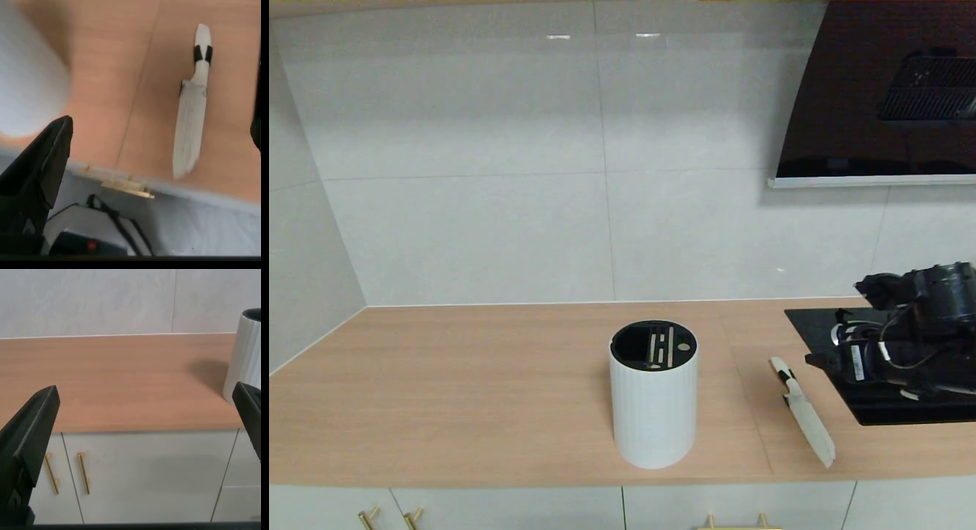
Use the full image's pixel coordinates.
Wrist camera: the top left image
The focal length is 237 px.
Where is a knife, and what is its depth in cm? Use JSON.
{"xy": [194, 116], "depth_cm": 35.1}
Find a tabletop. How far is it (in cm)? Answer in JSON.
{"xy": [133, 72], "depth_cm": 39.0}
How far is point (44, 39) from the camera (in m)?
0.44
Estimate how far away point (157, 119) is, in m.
0.36
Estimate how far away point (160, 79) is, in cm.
38.0
